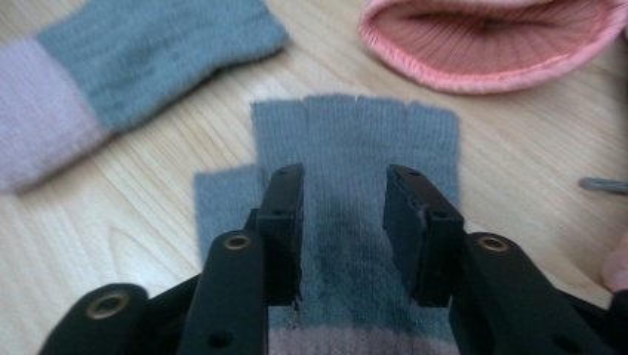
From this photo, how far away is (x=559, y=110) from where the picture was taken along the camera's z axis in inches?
6.08

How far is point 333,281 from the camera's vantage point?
97 mm

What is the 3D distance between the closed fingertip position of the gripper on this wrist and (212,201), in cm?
4.8

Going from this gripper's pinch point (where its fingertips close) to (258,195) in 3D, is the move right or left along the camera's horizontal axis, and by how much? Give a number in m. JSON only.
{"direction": "left", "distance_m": 0.029}

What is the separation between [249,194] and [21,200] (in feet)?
0.367

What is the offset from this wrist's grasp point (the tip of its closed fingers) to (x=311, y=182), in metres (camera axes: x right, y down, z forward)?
(-0.009, -0.005, 0.005)

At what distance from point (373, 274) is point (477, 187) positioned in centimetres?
7.2

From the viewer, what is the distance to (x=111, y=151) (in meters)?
0.153

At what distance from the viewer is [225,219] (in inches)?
4.59

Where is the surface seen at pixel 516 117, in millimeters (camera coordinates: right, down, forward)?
(97, -29, 153)

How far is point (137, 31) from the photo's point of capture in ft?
0.561

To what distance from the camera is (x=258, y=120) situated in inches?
5.54

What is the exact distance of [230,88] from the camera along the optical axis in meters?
0.167

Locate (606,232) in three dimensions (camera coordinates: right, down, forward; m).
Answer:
(0.118, 0.023, 0.129)

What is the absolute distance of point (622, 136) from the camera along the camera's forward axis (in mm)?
147

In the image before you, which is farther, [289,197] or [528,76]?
[528,76]

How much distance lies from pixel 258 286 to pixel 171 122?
12.9 cm

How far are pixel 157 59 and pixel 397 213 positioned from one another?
0.146 metres

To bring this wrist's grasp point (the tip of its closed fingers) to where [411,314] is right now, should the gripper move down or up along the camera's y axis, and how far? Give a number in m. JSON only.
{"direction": "down", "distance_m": 0.034}

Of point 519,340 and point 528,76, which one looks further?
point 528,76

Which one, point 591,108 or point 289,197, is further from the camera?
point 591,108

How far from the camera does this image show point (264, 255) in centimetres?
6.5

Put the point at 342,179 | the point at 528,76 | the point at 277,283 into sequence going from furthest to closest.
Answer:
the point at 528,76 > the point at 342,179 > the point at 277,283

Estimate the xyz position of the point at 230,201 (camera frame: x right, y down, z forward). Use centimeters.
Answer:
(-3.0, 0.9, 11.7)

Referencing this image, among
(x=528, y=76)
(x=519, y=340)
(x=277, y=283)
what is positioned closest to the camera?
(x=519, y=340)
